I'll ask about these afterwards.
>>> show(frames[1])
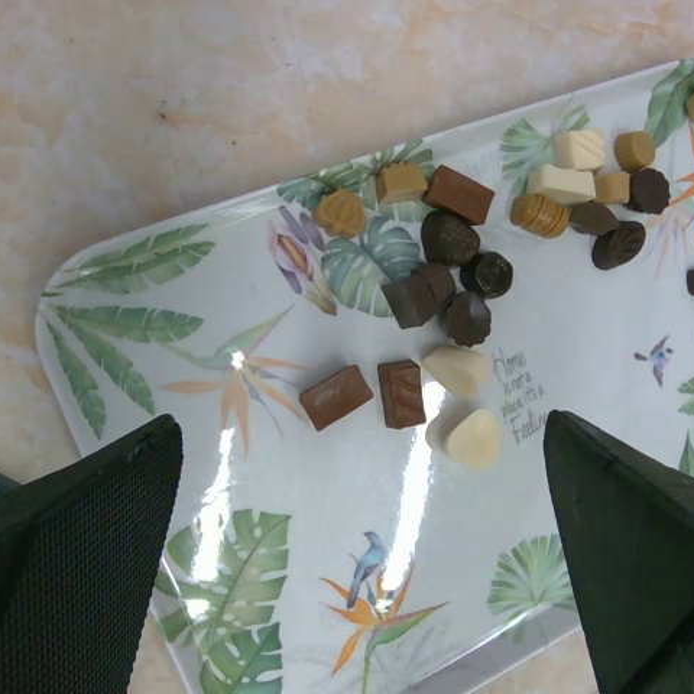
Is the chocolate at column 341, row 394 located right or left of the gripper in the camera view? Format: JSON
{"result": "left"}
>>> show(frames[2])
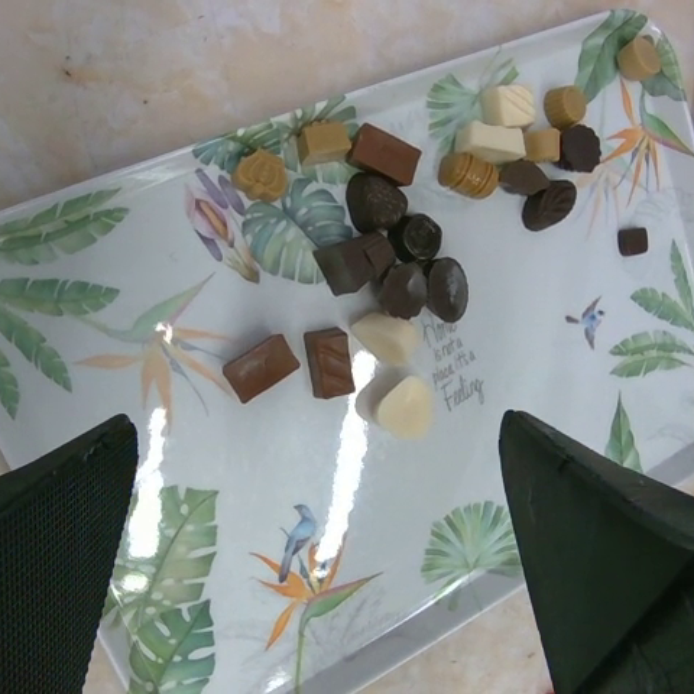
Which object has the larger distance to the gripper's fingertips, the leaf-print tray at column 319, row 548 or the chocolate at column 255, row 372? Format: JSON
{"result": "leaf-print tray"}
